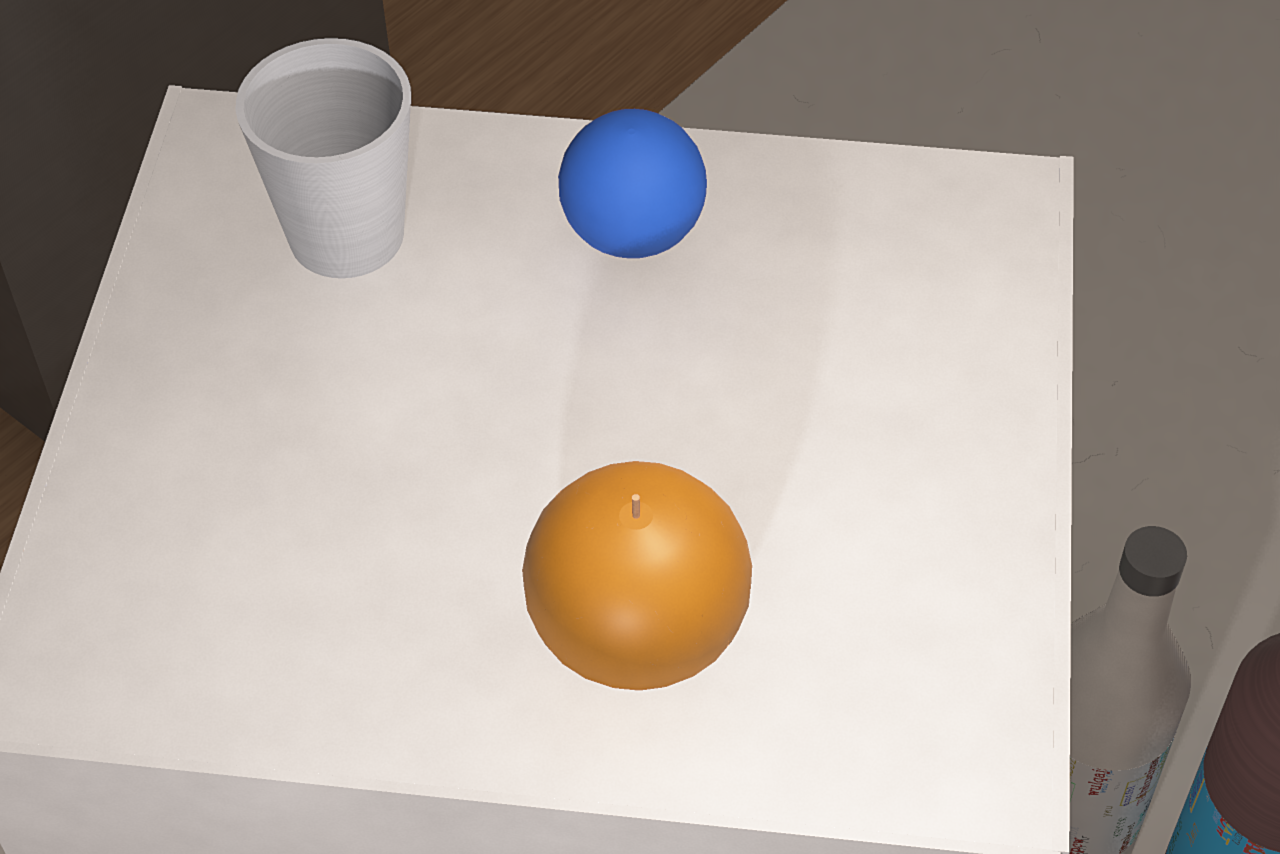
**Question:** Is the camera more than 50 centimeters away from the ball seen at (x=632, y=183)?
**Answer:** Yes

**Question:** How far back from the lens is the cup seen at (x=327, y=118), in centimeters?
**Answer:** ~88.0 centimeters

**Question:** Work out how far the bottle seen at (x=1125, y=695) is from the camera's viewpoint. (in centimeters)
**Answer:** ~114.5 centimeters

